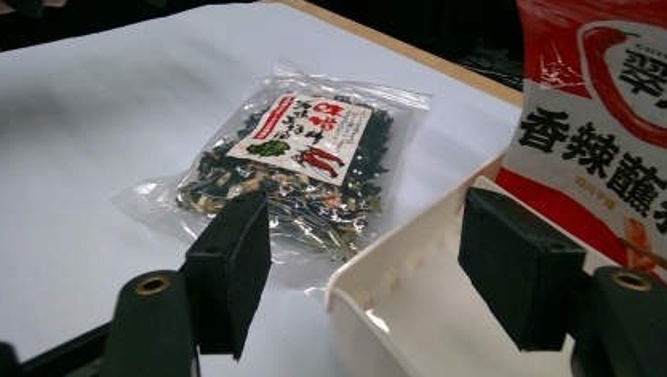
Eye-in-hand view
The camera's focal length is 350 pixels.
### As seen in the photo, which lies farther from the camera: the surface at (x=213, y=293) or the surface at (x=99, y=125)?
a: the surface at (x=99, y=125) b: the surface at (x=213, y=293)
a

### Is the surface at (x=191, y=53) further away from the camera than the surface at (x=216, y=184)?
a: Yes b: No
a

### Estimate the distance between the camera and the surface at (x=213, y=291).
a: 3.2 centimetres b: 6.8 centimetres c: 2.2 centimetres d: 4.7 centimetres
b

